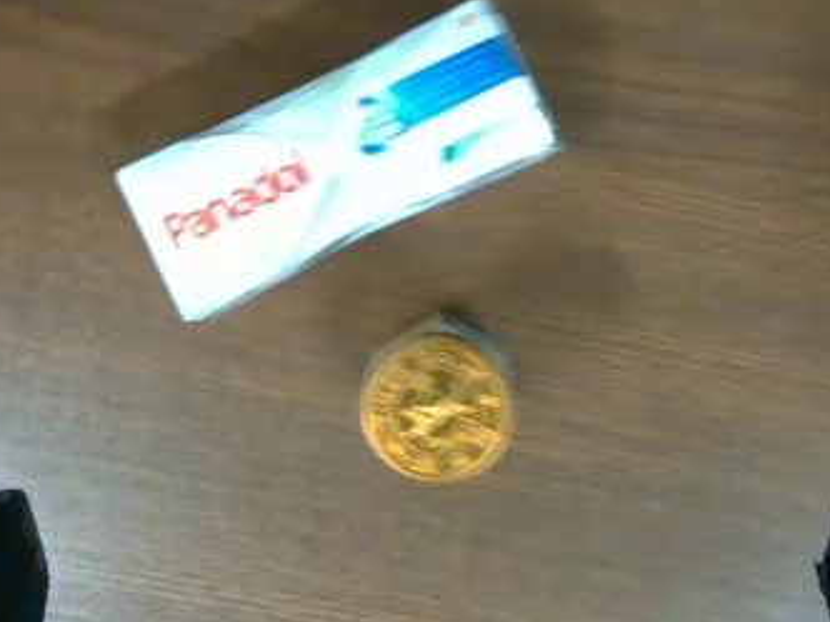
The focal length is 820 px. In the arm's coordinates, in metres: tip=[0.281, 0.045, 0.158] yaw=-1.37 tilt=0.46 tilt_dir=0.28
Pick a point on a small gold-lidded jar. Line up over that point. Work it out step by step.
Small gold-lidded jar: at (436, 380)
Where the gripper would land: (457, 374)
Gap right in the picture ≈ -0.005 m
Gap up in the picture ≈ -0.002 m
Picture right, in the arm's axes = (cos(yaw), sin(yaw)) = (cos(-1.37), sin(-1.37)) = (0.199, -0.980)
Picture up, in the arm's axes = (-sin(yaw), cos(yaw)) = (0.980, 0.199)
Move = gap right * picture right + gap up * picture up = -0.005 * (0.199, -0.980) + (-0.002) * (0.980, 0.199) = (-0.003, 0.005) m
New position = tip + move = (0.281, 0.045) + (-0.003, 0.005) = (0.278, 0.050) m
Distance to move = sqrt((-0.003)^2 + 0.005^2) = 0.006 m
Lined up already (within 0.02 m)? 0.006 < 0.02, so yes
